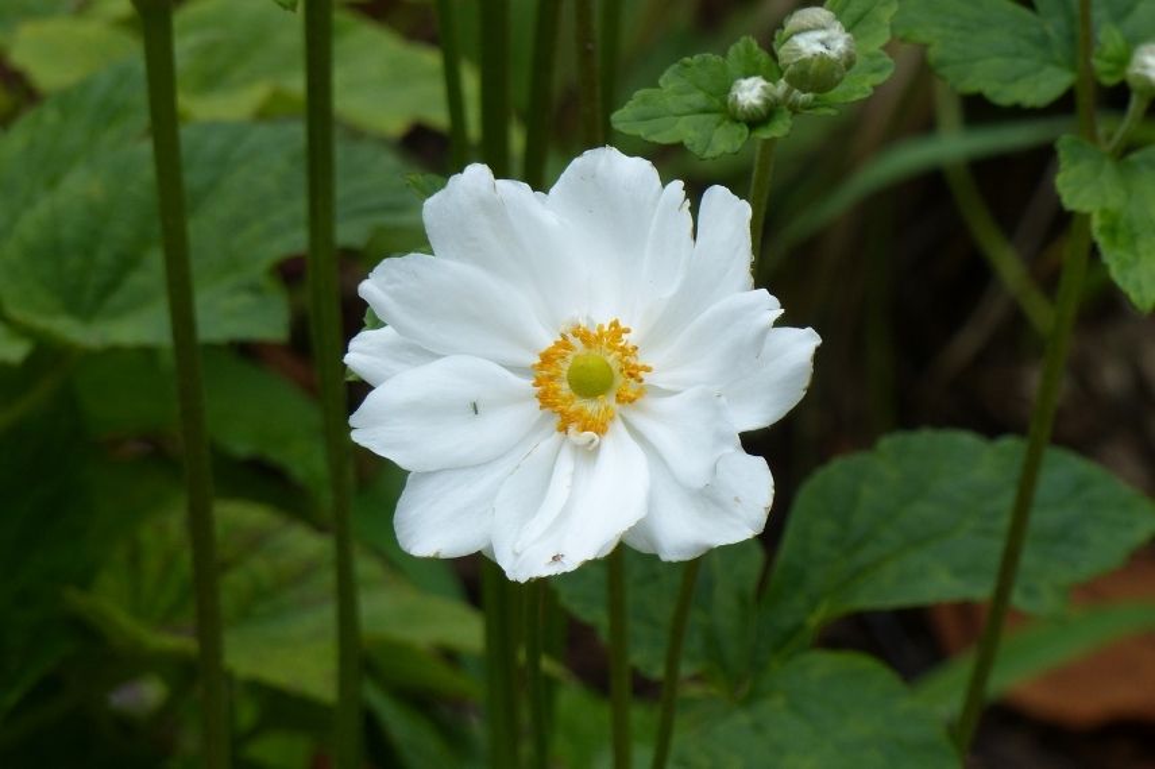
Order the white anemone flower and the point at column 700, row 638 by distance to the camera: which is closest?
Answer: The white anemone flower.
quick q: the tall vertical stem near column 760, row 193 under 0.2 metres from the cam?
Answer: Nope.
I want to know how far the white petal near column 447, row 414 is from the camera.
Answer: 0.39 metres.
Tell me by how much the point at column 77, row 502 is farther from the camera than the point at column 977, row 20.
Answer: 0.10 metres.
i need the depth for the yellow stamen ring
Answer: 0.40 metres.
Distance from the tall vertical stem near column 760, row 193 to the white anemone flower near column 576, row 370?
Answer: 0.04 metres.
